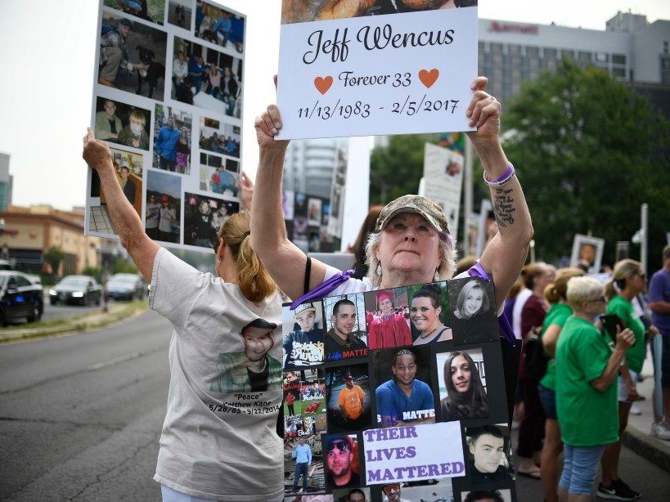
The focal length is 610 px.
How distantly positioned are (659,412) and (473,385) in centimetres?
587

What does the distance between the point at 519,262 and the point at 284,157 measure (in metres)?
0.87

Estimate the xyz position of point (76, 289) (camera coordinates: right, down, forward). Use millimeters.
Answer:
(-13093, 1928, 31194)

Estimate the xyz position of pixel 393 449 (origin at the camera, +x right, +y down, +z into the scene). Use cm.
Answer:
(17, 60, 183)

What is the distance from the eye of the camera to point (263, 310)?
257cm

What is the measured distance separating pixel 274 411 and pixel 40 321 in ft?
66.3

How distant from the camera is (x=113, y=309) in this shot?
109 ft

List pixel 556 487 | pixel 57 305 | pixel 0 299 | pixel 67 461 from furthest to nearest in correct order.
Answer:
1. pixel 57 305
2. pixel 0 299
3. pixel 67 461
4. pixel 556 487

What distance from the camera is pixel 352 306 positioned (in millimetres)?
1949

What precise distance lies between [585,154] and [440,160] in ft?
87.1

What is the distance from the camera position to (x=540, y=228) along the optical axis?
3223 centimetres

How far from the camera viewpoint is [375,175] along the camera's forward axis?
162ft

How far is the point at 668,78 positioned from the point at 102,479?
77.3m

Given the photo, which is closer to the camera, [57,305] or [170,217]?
[170,217]

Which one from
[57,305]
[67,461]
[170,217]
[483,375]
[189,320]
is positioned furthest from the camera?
[57,305]

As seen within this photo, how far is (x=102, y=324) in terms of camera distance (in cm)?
2337

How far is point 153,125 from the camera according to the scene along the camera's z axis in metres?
2.82

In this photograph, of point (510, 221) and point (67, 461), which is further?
point (67, 461)

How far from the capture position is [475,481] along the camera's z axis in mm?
1790

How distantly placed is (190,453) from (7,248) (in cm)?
2009

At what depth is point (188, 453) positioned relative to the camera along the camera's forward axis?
2.34 meters

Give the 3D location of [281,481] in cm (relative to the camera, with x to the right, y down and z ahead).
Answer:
(-22, 95, 253)

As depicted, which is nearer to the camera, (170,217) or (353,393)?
(353,393)
